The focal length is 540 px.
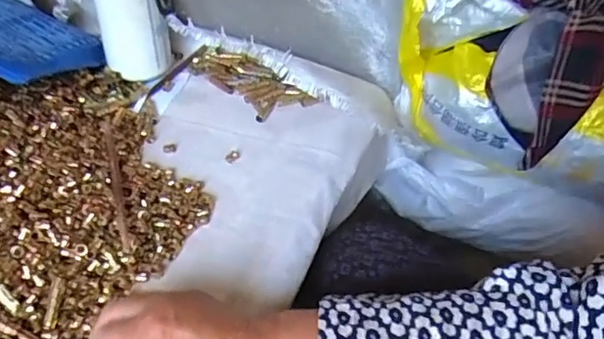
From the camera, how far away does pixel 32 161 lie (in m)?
0.473

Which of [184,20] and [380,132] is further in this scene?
[184,20]

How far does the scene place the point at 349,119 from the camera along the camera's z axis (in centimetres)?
55.8

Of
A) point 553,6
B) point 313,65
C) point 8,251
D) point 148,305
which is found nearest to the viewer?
point 148,305

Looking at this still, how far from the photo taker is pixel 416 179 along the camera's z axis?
0.666 m

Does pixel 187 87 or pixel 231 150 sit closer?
pixel 231 150

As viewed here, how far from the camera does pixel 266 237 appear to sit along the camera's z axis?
46.7cm

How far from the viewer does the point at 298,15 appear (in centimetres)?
59.2

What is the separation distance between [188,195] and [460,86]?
0.299m

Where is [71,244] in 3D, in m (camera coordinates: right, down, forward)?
(-0.190, 0.062, 0.445)

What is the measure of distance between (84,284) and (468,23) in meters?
0.428

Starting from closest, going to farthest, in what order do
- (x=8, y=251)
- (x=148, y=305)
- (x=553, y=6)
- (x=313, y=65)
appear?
1. (x=148, y=305)
2. (x=8, y=251)
3. (x=553, y=6)
4. (x=313, y=65)

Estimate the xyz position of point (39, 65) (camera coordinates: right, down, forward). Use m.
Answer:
(-0.263, -0.105, 0.541)

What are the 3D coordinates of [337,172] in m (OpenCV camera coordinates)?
(0.035, 0.003, 0.523)

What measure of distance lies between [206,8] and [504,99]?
0.334 meters

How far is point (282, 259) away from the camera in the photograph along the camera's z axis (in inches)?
17.81

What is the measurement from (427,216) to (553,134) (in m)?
0.206

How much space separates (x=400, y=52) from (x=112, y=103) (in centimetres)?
31.2

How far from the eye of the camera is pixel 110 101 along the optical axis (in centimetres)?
58.2

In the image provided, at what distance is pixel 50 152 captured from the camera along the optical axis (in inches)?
19.19

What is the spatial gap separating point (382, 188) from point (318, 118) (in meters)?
0.169

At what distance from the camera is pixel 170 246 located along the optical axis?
46.9 centimetres

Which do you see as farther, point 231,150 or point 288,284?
point 231,150
